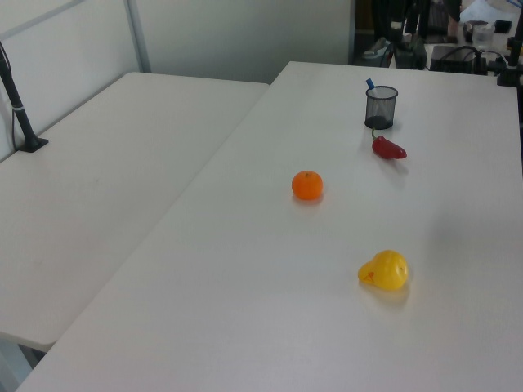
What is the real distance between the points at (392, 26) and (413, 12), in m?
0.101
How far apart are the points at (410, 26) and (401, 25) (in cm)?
9.4
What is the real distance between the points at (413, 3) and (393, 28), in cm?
5.4
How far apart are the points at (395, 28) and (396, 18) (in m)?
0.026
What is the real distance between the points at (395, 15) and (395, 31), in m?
0.036
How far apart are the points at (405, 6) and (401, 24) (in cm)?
3.0
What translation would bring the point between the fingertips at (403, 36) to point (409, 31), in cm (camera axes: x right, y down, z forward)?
2.1, -2.0, 3.2
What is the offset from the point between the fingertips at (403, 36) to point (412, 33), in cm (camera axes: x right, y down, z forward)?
2.7, -1.6, 3.0
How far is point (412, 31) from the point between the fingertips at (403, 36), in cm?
4.3
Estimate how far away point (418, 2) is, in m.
0.966
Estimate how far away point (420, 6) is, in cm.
97.7
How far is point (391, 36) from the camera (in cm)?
93.8
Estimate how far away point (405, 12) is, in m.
0.911
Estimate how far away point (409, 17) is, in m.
1.001
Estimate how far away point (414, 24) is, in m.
1.000
